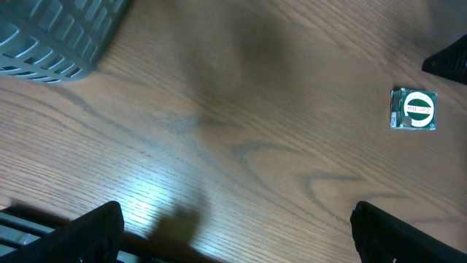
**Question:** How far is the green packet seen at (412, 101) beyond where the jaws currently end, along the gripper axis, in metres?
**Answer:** 0.284 metres

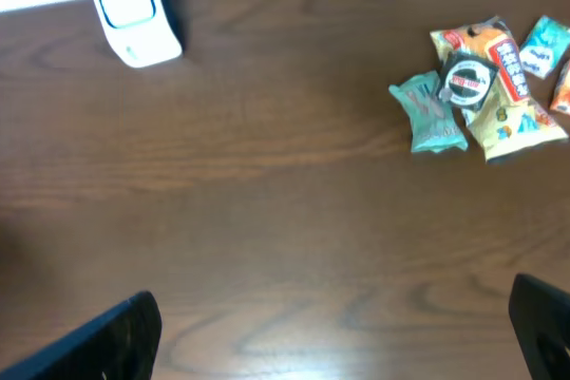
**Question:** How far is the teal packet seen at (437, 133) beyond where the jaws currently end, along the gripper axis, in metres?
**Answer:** 0.367 metres

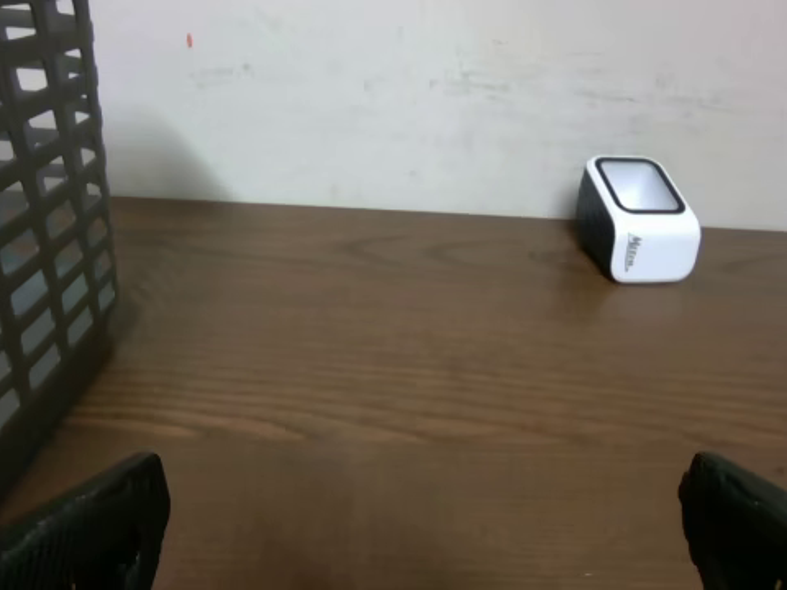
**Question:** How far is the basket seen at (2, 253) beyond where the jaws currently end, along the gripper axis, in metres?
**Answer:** 0.152 metres

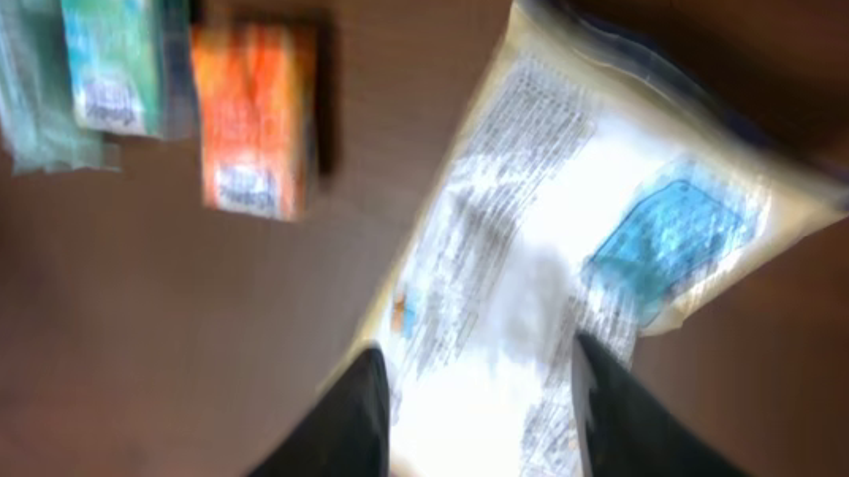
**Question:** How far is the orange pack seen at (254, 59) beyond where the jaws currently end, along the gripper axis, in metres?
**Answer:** 0.142 metres

